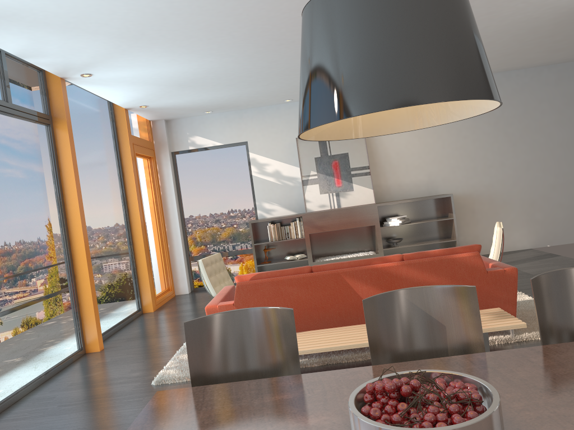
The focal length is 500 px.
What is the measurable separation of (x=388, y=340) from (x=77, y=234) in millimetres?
4515

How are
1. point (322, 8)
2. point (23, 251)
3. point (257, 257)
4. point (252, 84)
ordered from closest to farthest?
point (322, 8) < point (23, 251) < point (252, 84) < point (257, 257)

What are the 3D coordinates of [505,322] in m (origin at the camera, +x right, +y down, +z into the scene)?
(1.55, 0.79, 3.53)

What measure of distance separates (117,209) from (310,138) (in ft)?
20.5

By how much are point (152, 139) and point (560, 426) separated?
8246 mm

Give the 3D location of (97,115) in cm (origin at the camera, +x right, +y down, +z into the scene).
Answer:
(-267, -135, 701)

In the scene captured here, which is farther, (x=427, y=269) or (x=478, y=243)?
(x=478, y=243)

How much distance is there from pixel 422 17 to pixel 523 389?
121 centimetres

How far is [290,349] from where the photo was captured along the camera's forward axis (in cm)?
212

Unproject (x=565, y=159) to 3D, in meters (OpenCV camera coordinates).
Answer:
(4.88, -0.89, 8.70)

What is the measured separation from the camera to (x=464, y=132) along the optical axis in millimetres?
8764

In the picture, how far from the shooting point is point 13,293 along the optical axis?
4.55m

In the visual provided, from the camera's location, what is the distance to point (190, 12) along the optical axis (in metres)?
4.28

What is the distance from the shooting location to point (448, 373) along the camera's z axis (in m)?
1.59

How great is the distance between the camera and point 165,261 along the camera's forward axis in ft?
28.7

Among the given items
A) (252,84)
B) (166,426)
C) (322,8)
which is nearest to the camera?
(322,8)

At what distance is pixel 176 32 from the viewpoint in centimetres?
473

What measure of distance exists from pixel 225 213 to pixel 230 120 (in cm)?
168

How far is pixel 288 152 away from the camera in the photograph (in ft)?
29.2

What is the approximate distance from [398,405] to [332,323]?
2.80 m

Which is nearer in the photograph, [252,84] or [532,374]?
[532,374]

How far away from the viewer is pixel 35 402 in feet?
13.9
